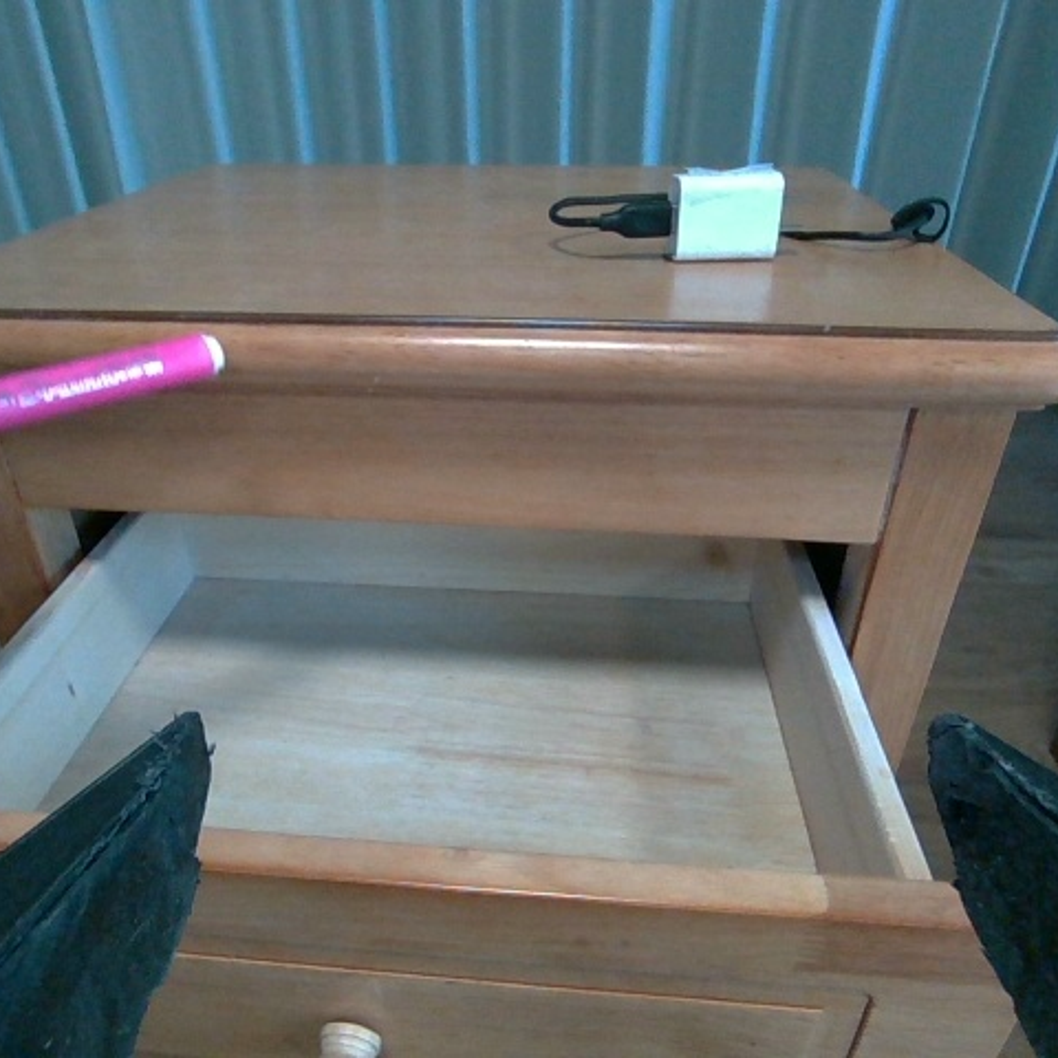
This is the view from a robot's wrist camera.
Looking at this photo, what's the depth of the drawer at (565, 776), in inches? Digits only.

15.6

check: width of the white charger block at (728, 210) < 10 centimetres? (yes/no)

Yes

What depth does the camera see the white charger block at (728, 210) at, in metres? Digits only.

0.380

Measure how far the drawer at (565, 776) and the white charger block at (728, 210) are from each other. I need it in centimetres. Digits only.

26.1

